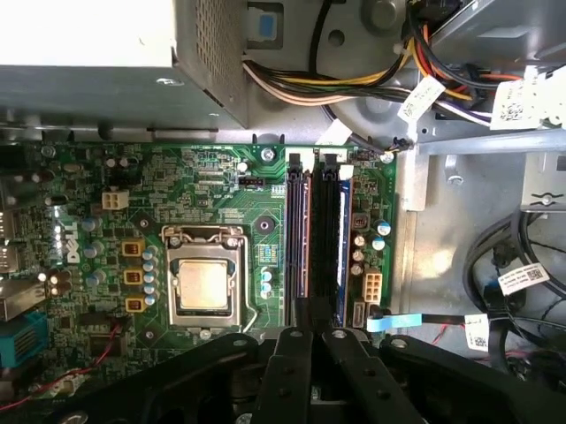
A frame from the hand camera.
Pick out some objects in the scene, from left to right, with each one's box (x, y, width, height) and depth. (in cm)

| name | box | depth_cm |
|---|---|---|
| green computer motherboard | [4, 141, 391, 270] | 21.6 |
| yellow cable | [282, 55, 127, 31] | 20.5 |
| black cable | [309, 0, 24, 75] | 20.7 |
| black cable | [322, 105, 63, 50] | 20.8 |
| black cable | [369, 42, 40, 44] | 19.2 |
| black cable | [422, 314, 43, 11] | 22.0 |
| black cable | [488, 322, 23, 52] | 20.6 |
| black cable | [511, 209, 55, 90] | 21.1 |

